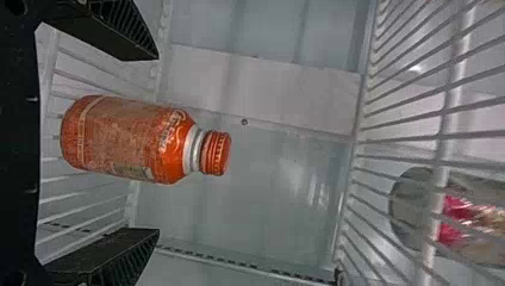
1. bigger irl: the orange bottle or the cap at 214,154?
orange bottle
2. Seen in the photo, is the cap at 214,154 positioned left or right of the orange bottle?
right
